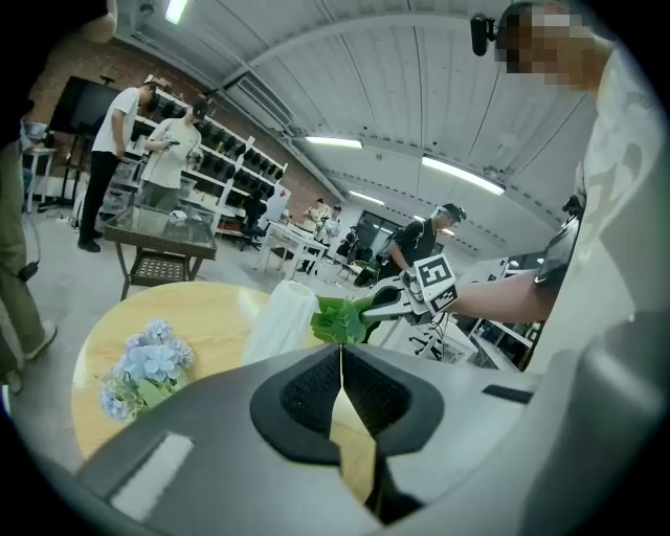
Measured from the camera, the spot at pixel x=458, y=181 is 2.219 metres away.
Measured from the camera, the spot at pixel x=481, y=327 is 2.119 metres away.
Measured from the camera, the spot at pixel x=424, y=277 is 0.268 metres away.
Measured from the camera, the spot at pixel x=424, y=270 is 0.277 metres away.
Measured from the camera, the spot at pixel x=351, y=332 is 0.296 metres away.
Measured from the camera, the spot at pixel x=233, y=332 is 0.307 metres away.
